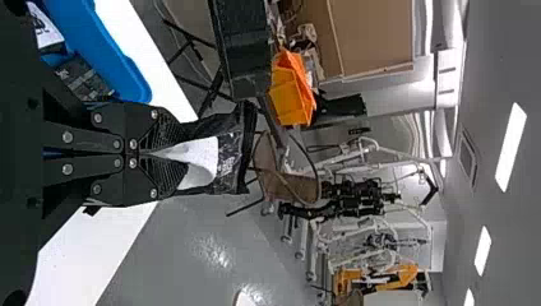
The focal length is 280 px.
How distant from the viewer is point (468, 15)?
3.76 metres

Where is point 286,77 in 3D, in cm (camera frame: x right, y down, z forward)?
(5.5, -35.8, 132.8)

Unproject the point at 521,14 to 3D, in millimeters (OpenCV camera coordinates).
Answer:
(2426, -1353, 2720)

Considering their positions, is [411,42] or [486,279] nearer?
[411,42]

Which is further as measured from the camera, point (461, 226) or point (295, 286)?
point (461, 226)

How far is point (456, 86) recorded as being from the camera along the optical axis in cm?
409.1

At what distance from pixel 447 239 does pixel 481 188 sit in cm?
287.7

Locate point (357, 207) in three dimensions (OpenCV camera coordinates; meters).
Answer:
(0.921, 0.617, 3.072)

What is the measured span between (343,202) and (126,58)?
2912mm

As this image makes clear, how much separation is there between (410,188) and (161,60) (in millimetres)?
5388

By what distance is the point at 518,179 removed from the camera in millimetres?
3189

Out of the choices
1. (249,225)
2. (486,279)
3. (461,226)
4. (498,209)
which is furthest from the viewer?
(461,226)

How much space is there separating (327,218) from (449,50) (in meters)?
2.97

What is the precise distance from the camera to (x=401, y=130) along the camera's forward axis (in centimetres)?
479.2

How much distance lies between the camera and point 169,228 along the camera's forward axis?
1.67 meters

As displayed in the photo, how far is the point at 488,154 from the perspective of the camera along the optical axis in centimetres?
387.9

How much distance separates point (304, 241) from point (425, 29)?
3467 millimetres

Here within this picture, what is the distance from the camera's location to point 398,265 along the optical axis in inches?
215.75

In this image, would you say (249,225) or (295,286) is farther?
(295,286)

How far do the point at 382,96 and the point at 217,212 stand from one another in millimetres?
4101

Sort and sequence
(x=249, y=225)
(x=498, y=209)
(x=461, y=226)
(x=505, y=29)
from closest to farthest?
(x=249, y=225) < (x=505, y=29) < (x=498, y=209) < (x=461, y=226)

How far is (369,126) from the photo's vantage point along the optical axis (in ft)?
15.71

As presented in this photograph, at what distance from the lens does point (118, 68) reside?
1.523ft
